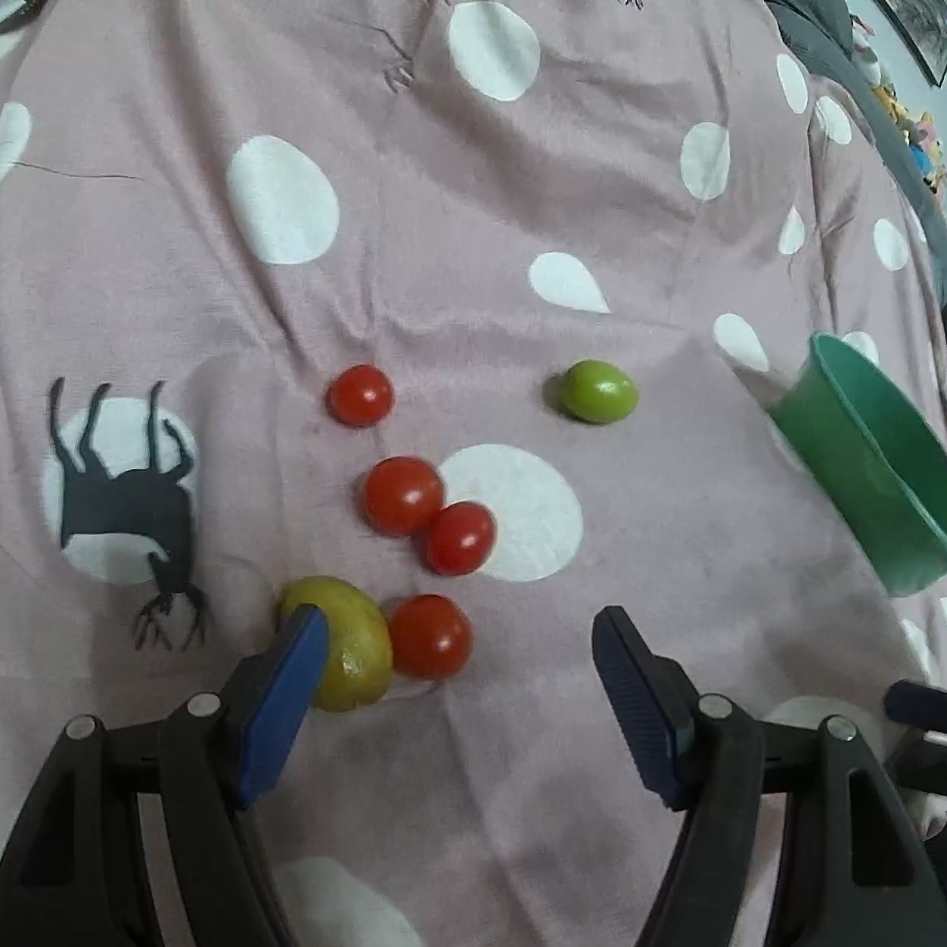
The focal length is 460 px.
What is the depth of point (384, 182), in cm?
21.4
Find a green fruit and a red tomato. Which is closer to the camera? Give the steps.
Green fruit: pixel (355, 678), depth ≈ 12.0 cm
Red tomato: pixel (430, 629), depth ≈ 14.0 cm
Comparison: 12.0 < 14.0
Answer: green fruit
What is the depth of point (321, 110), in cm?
17.5
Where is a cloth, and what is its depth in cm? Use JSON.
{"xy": [233, 203], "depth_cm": 16.0}
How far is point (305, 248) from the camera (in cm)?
18.6
